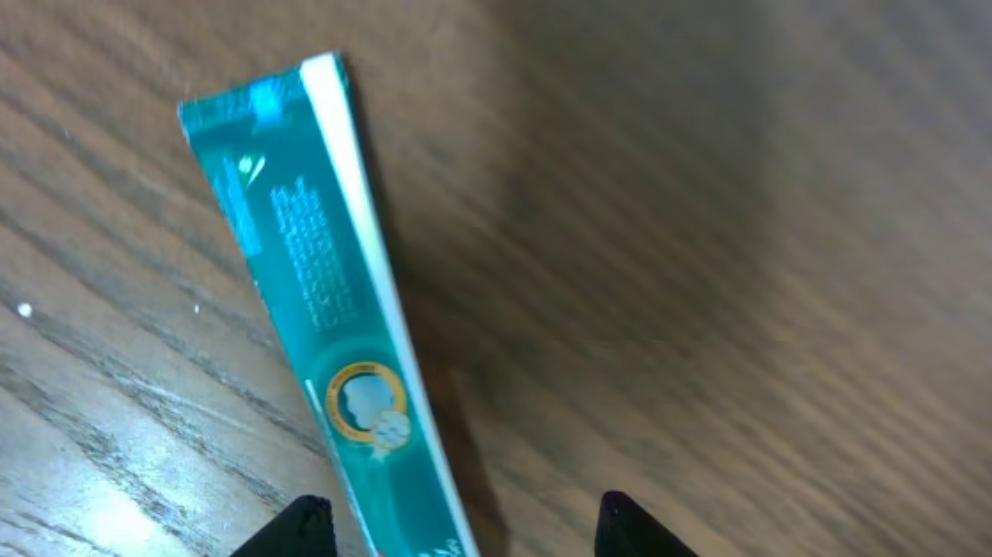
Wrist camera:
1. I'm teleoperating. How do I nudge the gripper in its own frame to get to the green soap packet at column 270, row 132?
left: 34 mm / up: 56 mm / forward: 46 mm
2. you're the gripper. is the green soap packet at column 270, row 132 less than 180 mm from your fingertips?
yes
